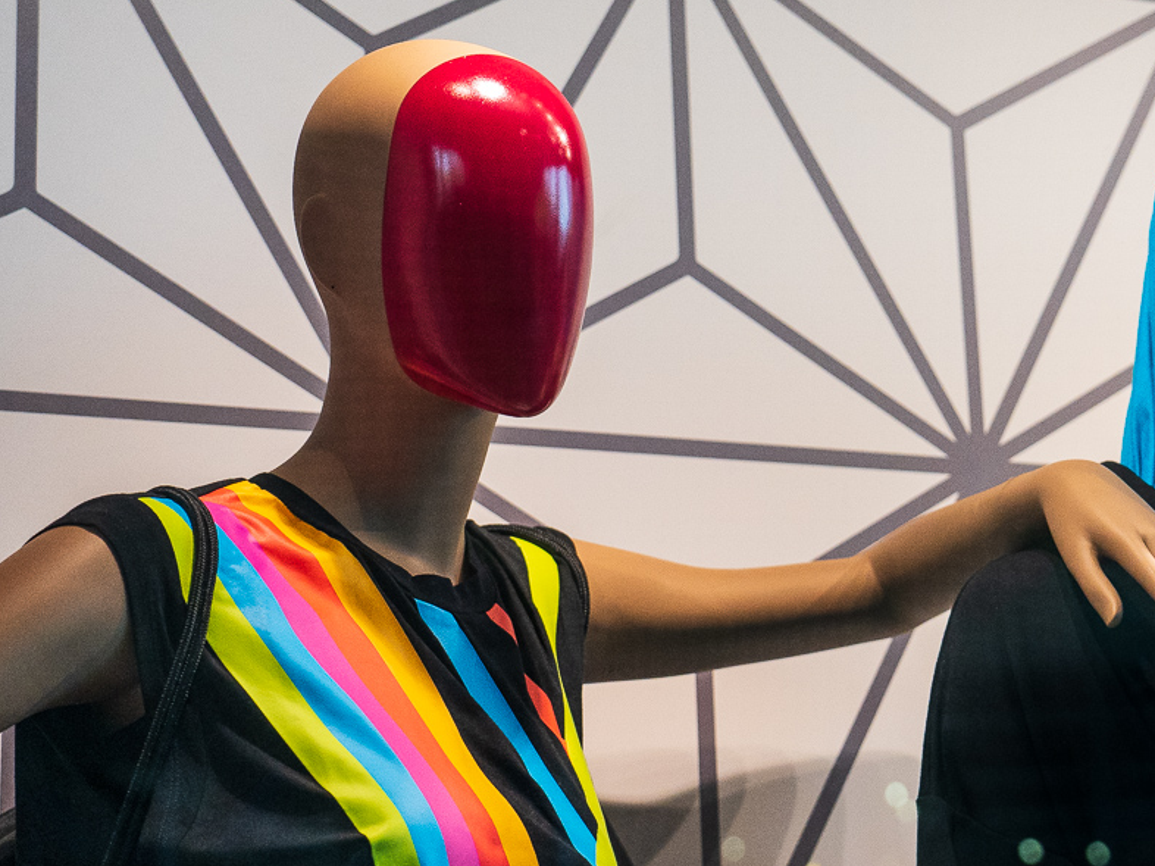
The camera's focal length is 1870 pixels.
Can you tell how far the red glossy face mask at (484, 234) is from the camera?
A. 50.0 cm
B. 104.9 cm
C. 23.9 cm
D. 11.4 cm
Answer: B. 104.9 cm
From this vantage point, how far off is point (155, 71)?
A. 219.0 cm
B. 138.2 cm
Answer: B. 138.2 cm
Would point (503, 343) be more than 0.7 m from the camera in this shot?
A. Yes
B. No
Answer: A. Yes
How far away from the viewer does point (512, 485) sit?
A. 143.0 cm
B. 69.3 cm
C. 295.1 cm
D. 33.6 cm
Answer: A. 143.0 cm
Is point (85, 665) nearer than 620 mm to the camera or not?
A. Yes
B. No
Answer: B. No
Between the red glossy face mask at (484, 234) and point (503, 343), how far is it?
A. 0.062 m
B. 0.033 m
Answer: A. 0.062 m
